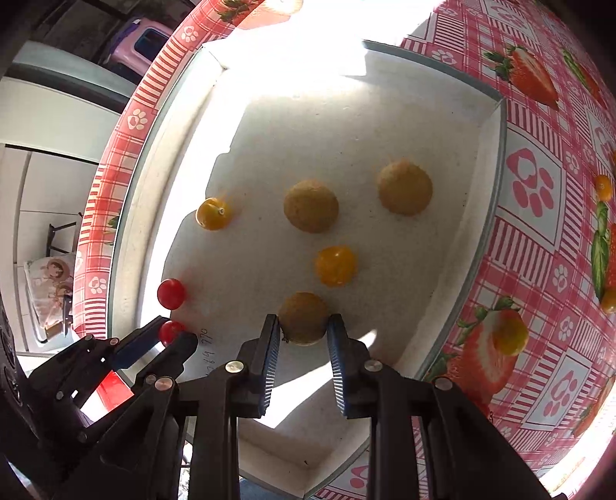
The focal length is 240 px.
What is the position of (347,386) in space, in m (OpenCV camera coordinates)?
(0.015, 0.042, 0.072)

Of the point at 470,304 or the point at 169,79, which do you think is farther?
the point at 169,79

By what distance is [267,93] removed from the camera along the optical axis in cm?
13.4

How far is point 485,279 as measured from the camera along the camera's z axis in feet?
0.34

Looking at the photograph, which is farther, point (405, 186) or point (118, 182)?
point (118, 182)

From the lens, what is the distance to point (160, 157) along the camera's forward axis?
0.470 feet

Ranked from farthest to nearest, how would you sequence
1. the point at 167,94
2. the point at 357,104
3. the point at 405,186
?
the point at 167,94
the point at 357,104
the point at 405,186

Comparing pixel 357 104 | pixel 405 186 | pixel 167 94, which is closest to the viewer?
pixel 405 186

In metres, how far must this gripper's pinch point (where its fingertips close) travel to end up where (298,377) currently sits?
0.04

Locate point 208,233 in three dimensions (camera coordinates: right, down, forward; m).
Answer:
(-0.062, -0.019, 0.149)

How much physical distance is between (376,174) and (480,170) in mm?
62

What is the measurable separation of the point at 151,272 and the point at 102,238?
0.187 ft

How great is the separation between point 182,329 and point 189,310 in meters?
0.01

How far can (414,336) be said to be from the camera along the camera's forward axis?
0.380ft

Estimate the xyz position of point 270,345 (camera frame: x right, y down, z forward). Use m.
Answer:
(-0.013, 0.035, 0.095)

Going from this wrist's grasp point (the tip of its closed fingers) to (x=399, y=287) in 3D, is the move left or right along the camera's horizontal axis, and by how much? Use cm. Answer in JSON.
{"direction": "right", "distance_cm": 5.0}

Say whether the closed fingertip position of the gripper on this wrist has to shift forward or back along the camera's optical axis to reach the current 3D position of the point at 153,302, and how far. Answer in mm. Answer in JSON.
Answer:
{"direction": "forward", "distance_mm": 39}

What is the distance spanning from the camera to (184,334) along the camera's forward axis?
14.2 cm

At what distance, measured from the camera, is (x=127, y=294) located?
0.16 m

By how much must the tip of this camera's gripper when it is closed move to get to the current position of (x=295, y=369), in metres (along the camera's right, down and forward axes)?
(-0.005, 0.029, 0.007)

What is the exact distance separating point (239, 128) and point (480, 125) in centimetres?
16.0

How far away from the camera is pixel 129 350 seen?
0.398ft

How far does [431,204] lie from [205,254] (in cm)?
14.2

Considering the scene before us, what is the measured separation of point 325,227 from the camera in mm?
114

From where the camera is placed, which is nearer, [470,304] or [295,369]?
[470,304]

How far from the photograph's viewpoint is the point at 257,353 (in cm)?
8.6
